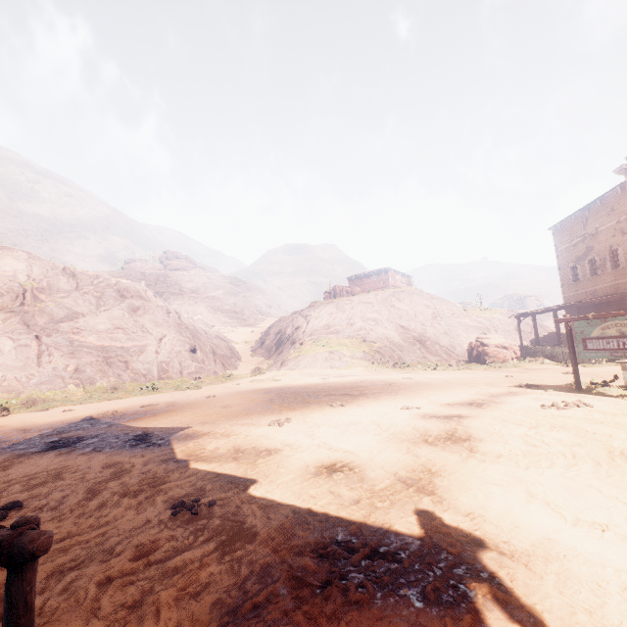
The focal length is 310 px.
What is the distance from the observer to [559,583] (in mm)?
2295

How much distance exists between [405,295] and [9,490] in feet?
111

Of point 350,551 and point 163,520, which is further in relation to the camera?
point 163,520

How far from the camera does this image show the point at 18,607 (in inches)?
71.2

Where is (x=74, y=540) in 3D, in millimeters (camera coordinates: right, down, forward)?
(-2501, 2378, 3287)

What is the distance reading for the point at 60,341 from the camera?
69.7 feet

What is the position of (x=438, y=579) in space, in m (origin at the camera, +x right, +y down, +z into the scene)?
(0.96, 2.04, 2.41)

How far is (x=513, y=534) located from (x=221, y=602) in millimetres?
2601

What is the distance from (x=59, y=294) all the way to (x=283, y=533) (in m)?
30.3

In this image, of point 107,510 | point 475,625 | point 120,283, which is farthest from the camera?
point 120,283

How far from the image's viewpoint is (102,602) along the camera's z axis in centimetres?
240

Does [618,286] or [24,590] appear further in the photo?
[618,286]

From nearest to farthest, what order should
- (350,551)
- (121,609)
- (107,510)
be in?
(121,609) < (350,551) < (107,510)

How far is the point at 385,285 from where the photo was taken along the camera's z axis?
5178 centimetres

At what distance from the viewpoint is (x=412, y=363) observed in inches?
1013

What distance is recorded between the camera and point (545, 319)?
2478 inches

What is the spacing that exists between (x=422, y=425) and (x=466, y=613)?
4565mm

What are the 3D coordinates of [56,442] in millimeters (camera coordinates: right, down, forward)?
(-6482, 3247, 7902)

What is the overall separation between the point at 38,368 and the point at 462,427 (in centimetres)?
2382

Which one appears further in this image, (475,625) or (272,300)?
(272,300)

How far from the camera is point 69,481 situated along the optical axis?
5004 mm

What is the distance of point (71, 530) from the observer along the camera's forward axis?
3.51m

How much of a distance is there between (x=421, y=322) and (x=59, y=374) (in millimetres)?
29488
